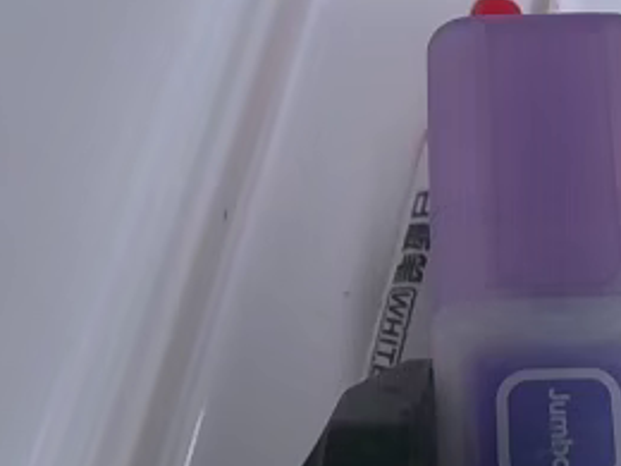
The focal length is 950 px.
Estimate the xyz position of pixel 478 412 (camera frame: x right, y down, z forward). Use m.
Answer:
(0.015, 0.016, 0.081)

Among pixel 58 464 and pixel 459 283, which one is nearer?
pixel 459 283

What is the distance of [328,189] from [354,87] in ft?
0.070

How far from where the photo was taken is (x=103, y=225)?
0.150m

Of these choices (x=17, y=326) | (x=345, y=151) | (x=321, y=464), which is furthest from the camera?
(x=345, y=151)

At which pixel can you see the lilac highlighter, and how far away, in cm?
(557, 328), 8.2 cm

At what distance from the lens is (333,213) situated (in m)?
0.161

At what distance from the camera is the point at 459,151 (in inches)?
3.68

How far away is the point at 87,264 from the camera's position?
0.146 metres

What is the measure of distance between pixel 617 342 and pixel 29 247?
8.7 centimetres

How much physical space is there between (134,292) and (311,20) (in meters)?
0.063

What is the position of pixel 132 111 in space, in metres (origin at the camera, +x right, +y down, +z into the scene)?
(-0.027, -0.019, 0.156)

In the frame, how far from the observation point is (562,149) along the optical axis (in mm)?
90

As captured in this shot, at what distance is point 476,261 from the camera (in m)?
0.088

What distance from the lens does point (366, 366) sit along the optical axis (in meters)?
0.148

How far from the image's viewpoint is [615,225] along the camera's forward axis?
8.6cm

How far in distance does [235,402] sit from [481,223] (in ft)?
0.230

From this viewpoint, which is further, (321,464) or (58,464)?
(58,464)
